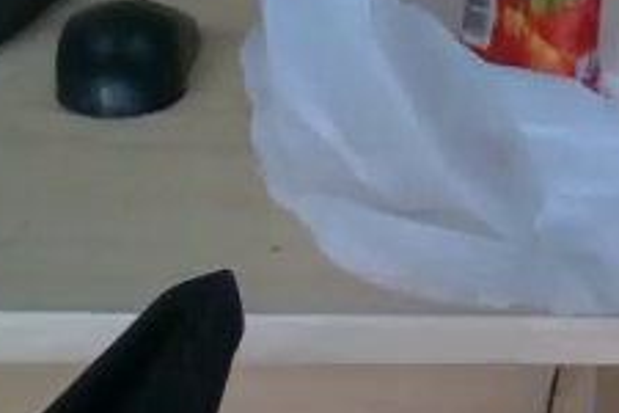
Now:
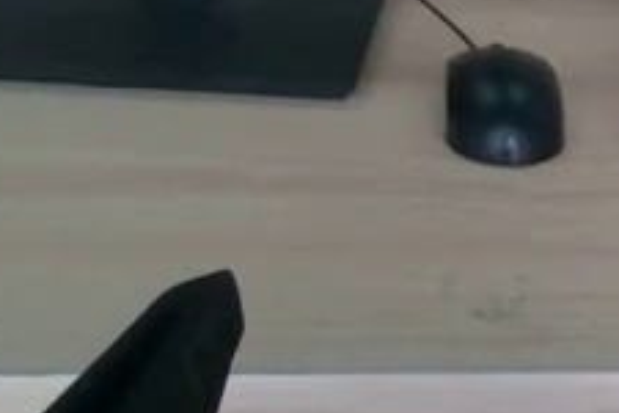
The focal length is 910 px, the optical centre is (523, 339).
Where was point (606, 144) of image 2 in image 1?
[223, 95]
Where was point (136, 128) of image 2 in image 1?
out of view
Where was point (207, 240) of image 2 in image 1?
out of view
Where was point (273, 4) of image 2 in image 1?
out of view
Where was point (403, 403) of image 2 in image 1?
out of view
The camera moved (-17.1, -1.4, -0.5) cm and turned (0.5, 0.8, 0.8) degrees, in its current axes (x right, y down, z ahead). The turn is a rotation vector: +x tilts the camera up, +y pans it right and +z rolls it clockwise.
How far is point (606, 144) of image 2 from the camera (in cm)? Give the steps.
Match in image 1: (223, 95)
Lens distortion: small
Without the rotation = (223, 95) rotated by (-0.5, -0.8, -0.8) degrees = (206, 107)
Shift in x = 206 - 606 = -400 px
Pixels from centre = 206 - 523 = -317 px
Depth = (focal length · move right - pixels from centre · move ahead) / shift = (910 · (-17.1) - (-317) · (-0.5)) / (-400) = (-15561 - 158.5) / (-400) = -15719.5 / (-400) = 39.3 cm
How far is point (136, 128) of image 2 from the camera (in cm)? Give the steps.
Match in image 1: out of view, so can't triangulate
Depth ≈ 38.0 cm
